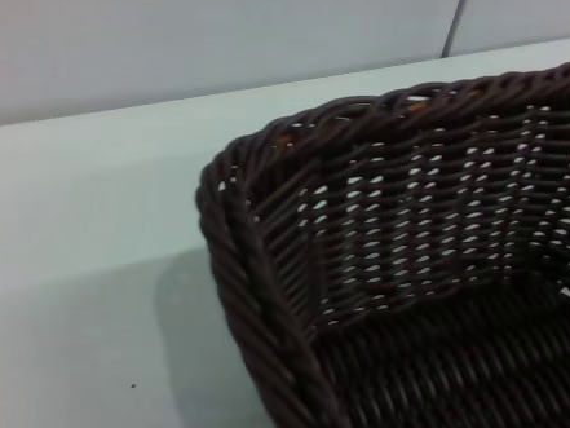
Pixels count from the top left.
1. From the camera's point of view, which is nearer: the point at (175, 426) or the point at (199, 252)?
The point at (175, 426).
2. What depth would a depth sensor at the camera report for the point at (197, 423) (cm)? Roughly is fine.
Around 35 centimetres.
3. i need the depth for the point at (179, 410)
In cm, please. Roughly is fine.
Around 36 centimetres.
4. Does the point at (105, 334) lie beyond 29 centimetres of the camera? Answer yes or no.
Yes.
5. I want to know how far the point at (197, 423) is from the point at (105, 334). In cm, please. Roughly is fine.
Around 7 centimetres.
